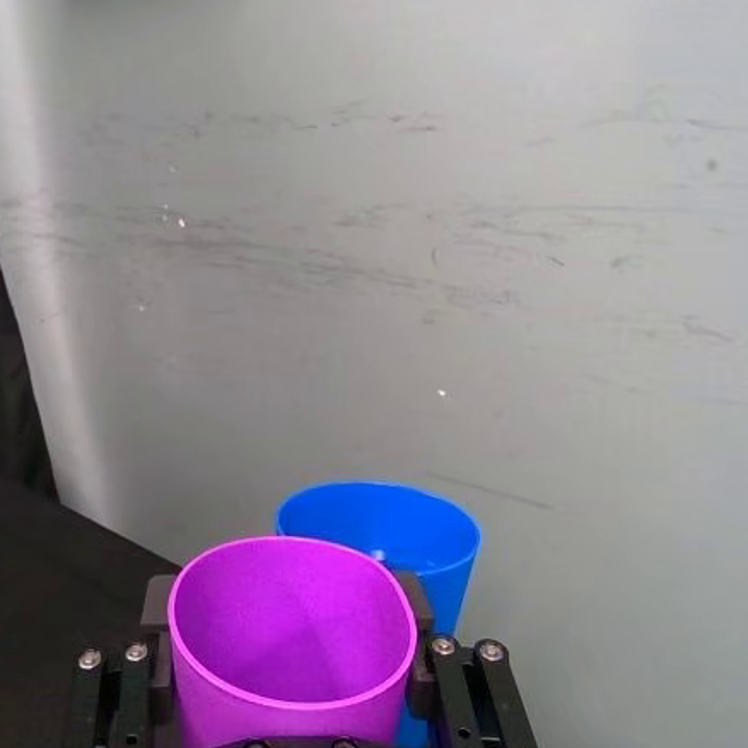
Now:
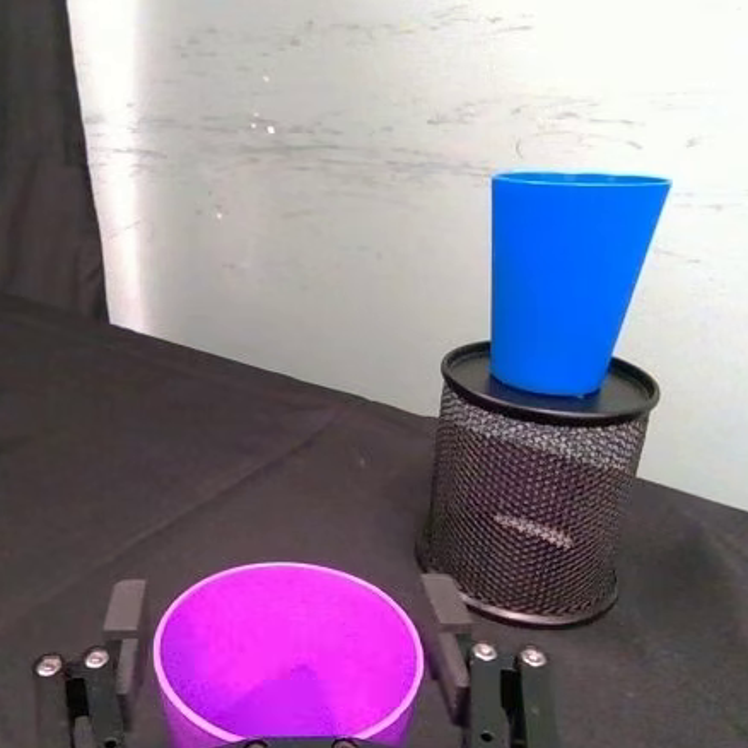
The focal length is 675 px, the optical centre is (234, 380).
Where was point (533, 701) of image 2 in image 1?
on the gripper
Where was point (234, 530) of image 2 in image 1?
out of view
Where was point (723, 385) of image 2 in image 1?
[670, 520]
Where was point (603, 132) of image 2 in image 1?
[522, 245]
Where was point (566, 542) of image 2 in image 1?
out of view
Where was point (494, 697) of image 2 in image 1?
on the gripper
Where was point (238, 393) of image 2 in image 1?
[105, 598]
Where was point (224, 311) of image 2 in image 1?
[157, 404]
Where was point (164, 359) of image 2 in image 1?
[41, 536]
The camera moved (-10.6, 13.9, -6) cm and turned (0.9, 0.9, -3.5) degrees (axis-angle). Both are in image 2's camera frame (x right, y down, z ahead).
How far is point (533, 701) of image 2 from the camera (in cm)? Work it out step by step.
Match in image 1: it moves with the camera, so can't triangulate
Estimated depth ≈ 12.5 cm
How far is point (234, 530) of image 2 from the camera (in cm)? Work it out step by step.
Match in image 1: out of view, so can't triangulate
Estimated depth ≈ 34.7 cm
